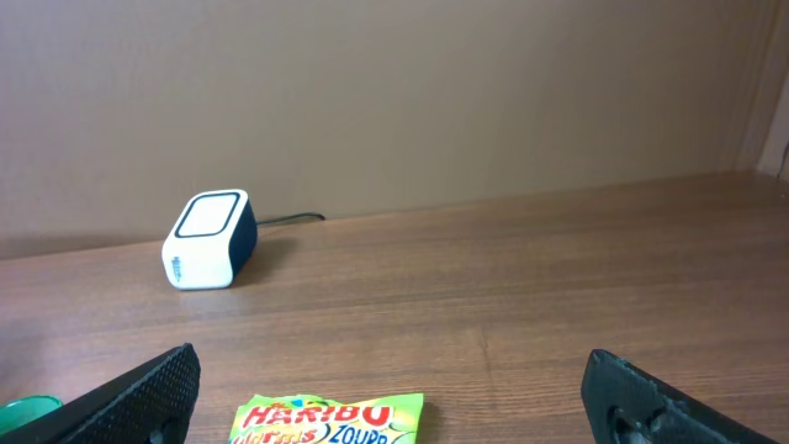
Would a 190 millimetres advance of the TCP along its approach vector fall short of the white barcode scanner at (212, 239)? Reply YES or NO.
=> YES.
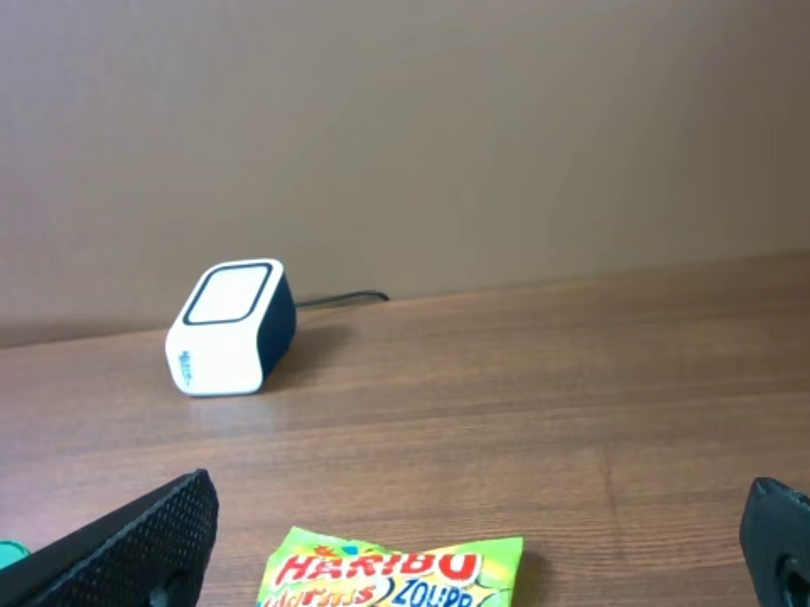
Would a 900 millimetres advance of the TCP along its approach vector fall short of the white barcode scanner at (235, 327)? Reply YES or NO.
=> NO.
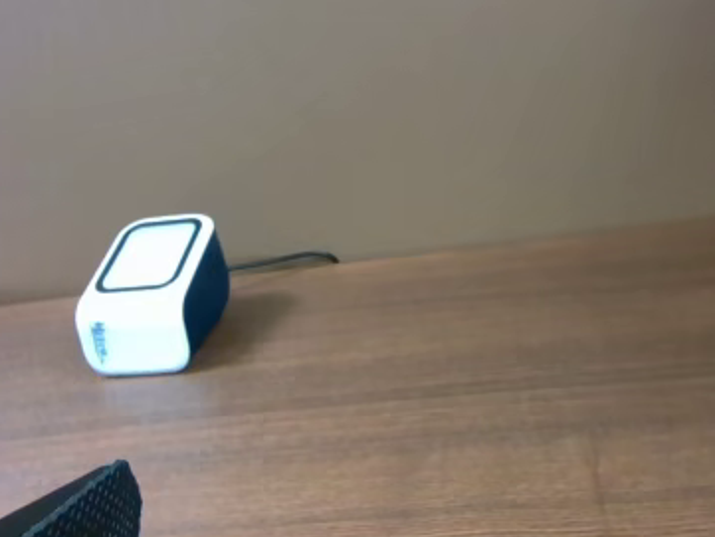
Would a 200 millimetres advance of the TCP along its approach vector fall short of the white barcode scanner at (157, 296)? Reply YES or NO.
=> YES.
